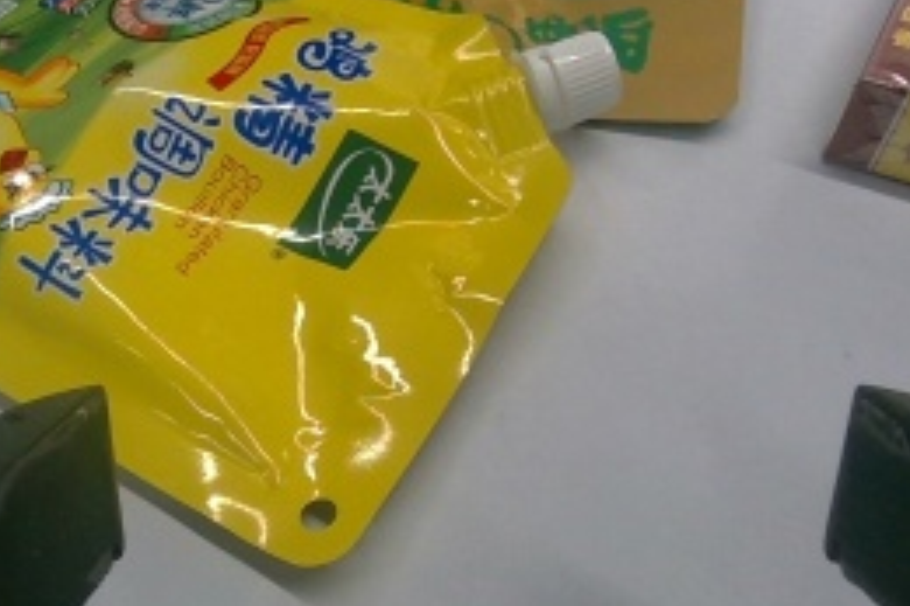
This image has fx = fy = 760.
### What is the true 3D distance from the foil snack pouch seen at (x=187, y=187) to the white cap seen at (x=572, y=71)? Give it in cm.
9.7 centimeters

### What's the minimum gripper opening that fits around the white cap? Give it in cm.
2.2 centimeters

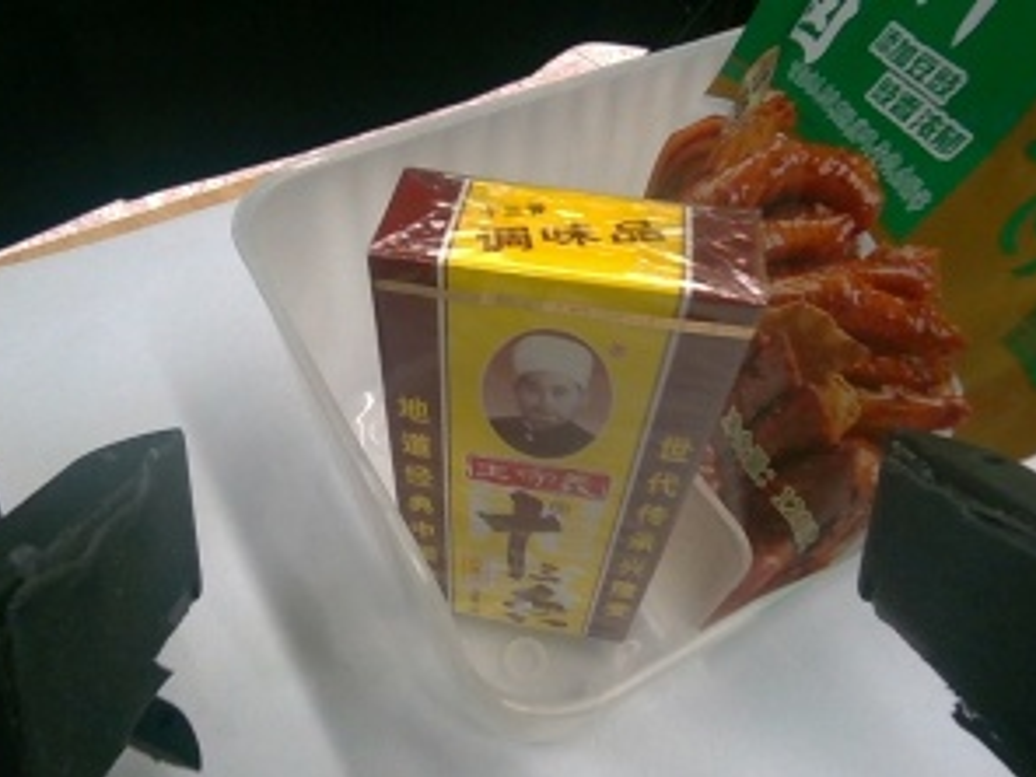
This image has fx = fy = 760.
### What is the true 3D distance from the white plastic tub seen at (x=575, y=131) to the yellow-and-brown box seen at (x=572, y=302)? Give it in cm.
14.1 centimeters

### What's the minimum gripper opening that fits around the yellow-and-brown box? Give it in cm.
5.7 centimeters

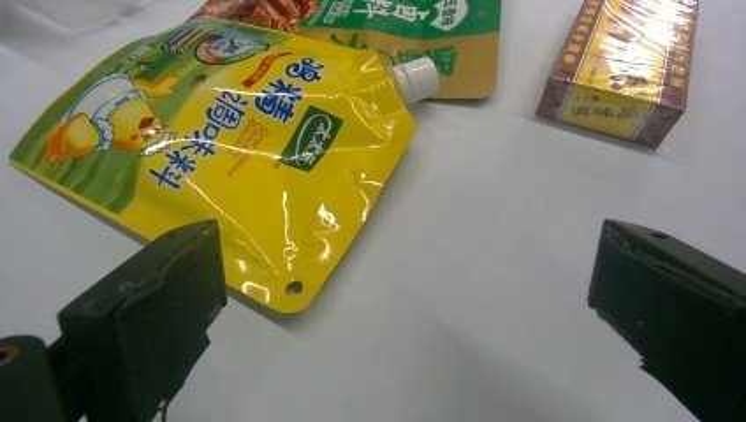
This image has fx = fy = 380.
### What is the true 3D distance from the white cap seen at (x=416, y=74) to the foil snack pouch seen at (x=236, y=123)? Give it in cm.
9.4 centimeters

